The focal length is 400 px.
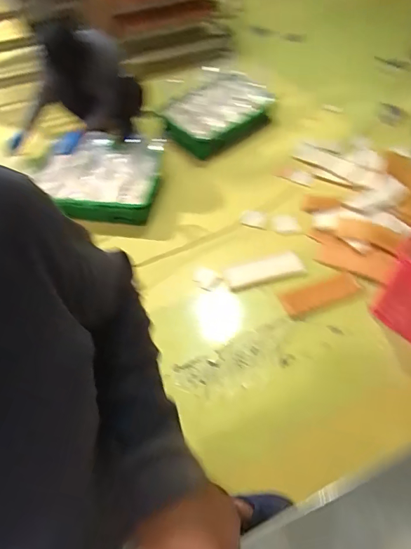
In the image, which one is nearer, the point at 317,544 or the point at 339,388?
the point at 317,544

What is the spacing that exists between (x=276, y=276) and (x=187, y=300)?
43.6 cm

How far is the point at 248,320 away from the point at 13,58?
1886mm

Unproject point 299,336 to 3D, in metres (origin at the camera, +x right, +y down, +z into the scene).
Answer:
(0.390, 0.258, 1.649)

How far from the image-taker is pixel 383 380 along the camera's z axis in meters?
1.44

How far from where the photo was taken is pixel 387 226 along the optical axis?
1.85 m

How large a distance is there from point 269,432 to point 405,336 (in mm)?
643

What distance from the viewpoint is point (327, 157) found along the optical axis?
2.26 meters

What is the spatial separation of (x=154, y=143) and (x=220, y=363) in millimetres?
1179

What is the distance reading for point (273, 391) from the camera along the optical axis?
4.931 feet

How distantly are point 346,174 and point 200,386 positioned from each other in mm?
1410

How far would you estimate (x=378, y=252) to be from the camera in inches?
70.65

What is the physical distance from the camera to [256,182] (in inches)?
84.04

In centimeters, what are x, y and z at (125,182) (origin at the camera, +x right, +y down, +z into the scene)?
(-39.2, -45.5, 195.4)

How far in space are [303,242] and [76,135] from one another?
1.29 metres

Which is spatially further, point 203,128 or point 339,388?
point 203,128

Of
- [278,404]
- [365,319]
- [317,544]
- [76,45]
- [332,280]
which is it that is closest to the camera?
[317,544]

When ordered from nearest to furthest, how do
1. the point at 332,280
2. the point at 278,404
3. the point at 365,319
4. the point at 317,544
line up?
the point at 317,544 → the point at 278,404 → the point at 365,319 → the point at 332,280

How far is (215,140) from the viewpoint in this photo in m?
2.18

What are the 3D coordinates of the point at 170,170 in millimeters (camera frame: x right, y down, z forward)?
(-190, -567, 2173)

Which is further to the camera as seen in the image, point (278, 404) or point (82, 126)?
point (82, 126)

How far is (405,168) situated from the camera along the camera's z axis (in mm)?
2077

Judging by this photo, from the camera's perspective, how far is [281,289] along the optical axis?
179.8cm
